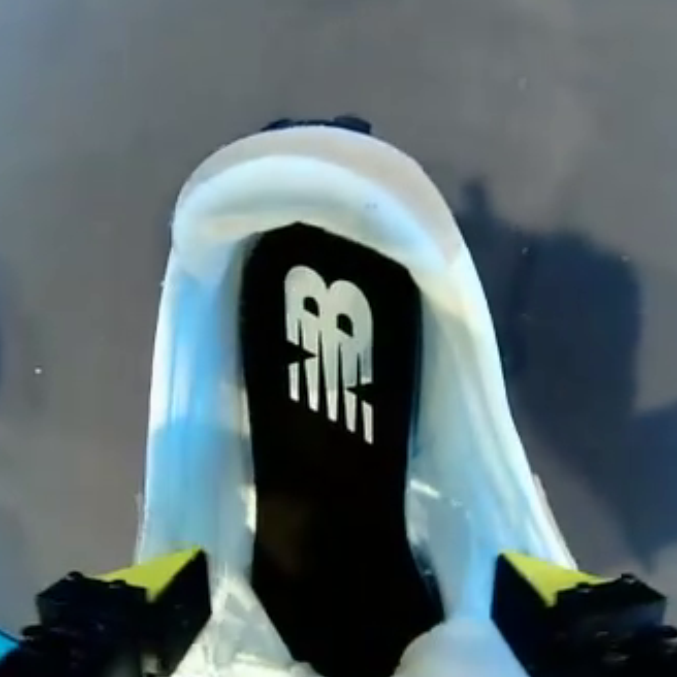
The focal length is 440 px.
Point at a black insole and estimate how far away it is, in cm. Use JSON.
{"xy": [331, 308], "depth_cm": 13.7}
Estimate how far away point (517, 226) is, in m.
0.17
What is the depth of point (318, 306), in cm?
13.8
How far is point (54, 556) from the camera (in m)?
0.22
